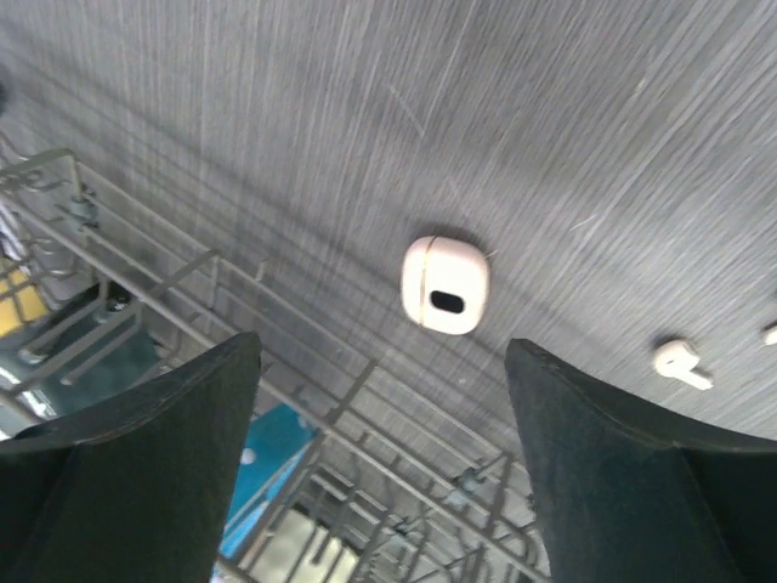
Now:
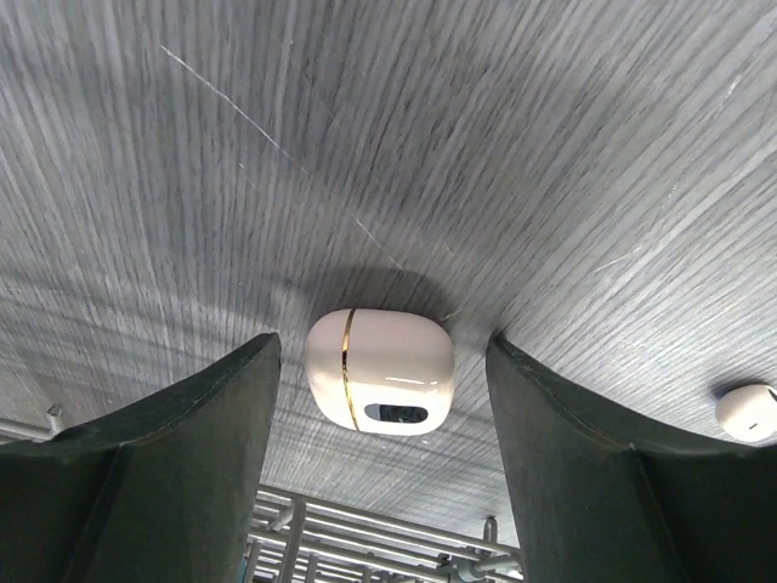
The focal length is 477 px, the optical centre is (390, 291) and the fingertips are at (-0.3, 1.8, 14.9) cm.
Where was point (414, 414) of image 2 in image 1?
[458, 305]
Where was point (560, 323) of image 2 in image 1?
[553, 268]
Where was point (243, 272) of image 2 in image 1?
[385, 208]
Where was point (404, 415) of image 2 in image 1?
[452, 305]
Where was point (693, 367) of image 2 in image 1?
[638, 319]
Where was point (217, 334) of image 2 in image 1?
[355, 254]
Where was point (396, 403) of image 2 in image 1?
[447, 293]
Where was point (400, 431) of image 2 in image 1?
[447, 328]
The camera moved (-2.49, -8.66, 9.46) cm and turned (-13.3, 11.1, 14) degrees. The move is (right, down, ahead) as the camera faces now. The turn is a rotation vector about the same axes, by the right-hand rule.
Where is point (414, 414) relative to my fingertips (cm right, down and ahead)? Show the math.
Same point in image 1: (458, 305)
Lens distortion: small
Without the rotation = (458, 305) rotated by (13.3, -11.1, -14) degrees = (354, 188)
Shift in y = 188 - 414 = -226 px
Pixels from centre = 188 - 291 = -103 px
Depth = (focal length * move down - pixels from centre * move ahead) / shift = (477 * (-8.66) - (-103) * 9.46) / (-226) = (-4130.82 - (-974.38)) / (-226) = -3156.44 / (-226) = 14.0 cm
Right of the camera = (x - centre x) * depth / focal length = (414 - 390) * 14.0 / 477 = 0.7 cm
Down from the camera = (y - centre y) * depth / focal length = (414 - 291) * 14.0 / 477 = 3.6 cm
From the fingertips = (right, down, depth) - fingertips = (0.7, 3.6, 14.0) - (-0.3, 1.8, 14.9) = (1.0, 1.8, -0.9) cm
Between the fingers? yes
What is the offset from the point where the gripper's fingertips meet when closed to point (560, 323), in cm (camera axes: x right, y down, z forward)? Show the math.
Same point in image 1: (553, 268)
Lens distortion: small
Without the rotation = (553, 268) rotated by (13.3, -11.1, -14) degrees = (437, 130)
Shift in y = 130 - 323 = -193 px
Pixels from centre = 130 - 291 = -161 px
Depth = (focal length * move down - pixels from centre * move ahead) / shift = (477 * (-8.66) - (-161) * 9.46) / (-193) = (-4130.82 - (-1523.06)) / (-193) = -2607.76 / (-193) = 13.5 cm
Right of the camera = (x - centre x) * depth / focal length = (560 - 390) * 13.5 / 477 = 4.8 cm
Down from the camera = (y - centre y) * depth / focal length = (323 - 291) * 13.5 / 477 = 0.9 cm
From the fingertips = (right, down, depth) - fingertips = (4.8, 0.9, 13.5) - (-0.3, 1.8, 14.9) = (5.1, -0.9, -1.4) cm
Between the fingers? no
